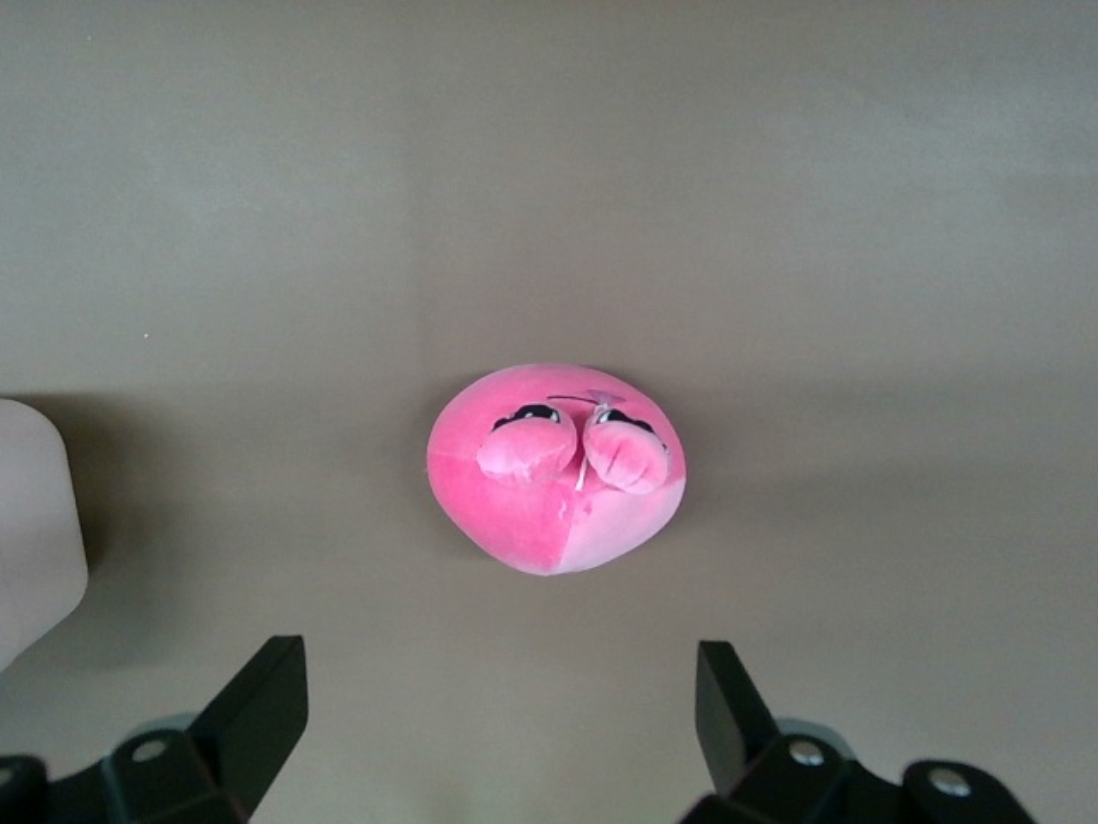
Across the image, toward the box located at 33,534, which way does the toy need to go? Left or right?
left

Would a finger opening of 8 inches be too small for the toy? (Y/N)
N

